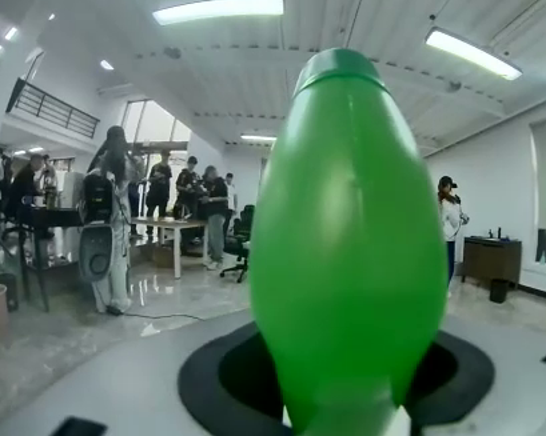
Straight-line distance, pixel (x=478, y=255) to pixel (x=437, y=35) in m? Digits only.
3.19

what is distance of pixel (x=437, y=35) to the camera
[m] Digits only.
0.97

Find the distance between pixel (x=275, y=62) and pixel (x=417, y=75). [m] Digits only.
1.92

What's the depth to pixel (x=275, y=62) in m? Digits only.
2.15

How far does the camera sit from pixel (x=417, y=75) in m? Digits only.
1.84

